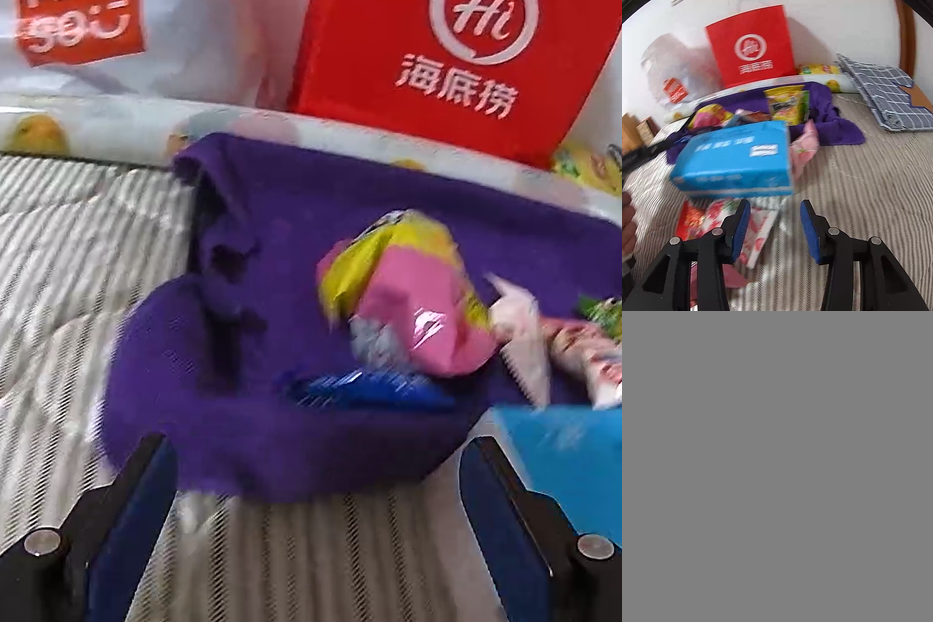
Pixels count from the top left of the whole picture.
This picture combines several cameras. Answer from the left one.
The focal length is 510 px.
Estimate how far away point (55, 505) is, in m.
0.147
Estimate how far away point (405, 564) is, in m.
0.165
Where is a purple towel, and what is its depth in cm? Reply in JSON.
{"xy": [275, 419], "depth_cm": 15.5}
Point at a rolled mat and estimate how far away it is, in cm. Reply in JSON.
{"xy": [62, 134], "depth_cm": 28.1}
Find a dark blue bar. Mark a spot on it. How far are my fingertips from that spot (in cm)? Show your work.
Where the fingertips would meet: at (318, 444), depth ~ 13.1 cm
Dark blue bar: at (363, 389), depth ~ 16.4 cm
Ahead = object depth - fingertip depth = 16.4 - 13.1 = 3.3 cm
Right of the fingertips ~ 1.4 cm
Down from the fingertips ~ -0.9 cm
Total distance = sqrt(ahead**2 + right**2 + down**2) = sqrt(3.3**2 + 1.4**2 + (-0.9)**2) = 3.7 cm
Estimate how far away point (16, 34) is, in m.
0.258
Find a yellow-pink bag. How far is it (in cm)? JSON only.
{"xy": [405, 294], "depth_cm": 18.6}
